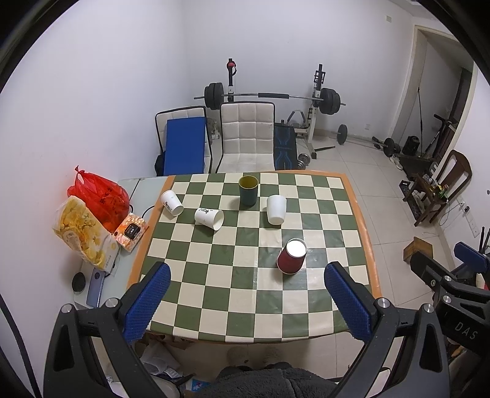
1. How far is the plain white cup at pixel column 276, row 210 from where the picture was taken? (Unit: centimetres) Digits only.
63.6
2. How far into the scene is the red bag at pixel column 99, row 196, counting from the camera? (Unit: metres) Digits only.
0.573
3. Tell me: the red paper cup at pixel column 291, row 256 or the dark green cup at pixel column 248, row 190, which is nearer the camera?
red paper cup
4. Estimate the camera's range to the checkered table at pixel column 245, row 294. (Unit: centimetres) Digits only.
51.8
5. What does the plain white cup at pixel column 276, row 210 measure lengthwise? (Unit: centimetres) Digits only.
10.7
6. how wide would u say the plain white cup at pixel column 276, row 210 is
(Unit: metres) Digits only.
0.069
